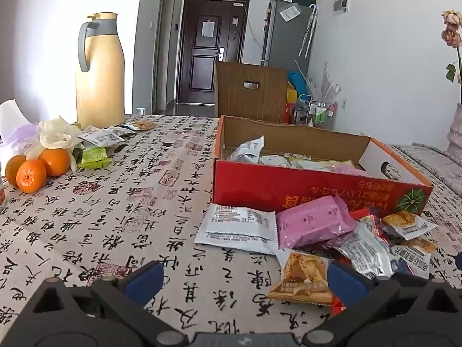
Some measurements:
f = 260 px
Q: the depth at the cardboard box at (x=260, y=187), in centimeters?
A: The cardboard box at (x=260, y=187) sits about 29.7cm away.
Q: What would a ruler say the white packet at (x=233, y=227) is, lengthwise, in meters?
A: Probably 0.083m.
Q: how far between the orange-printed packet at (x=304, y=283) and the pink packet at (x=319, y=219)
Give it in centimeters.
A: Just about 8.7cm.
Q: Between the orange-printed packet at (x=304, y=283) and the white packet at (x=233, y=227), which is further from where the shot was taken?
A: The white packet is the more distant one.
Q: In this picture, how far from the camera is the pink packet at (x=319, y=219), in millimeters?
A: 263mm from the camera.
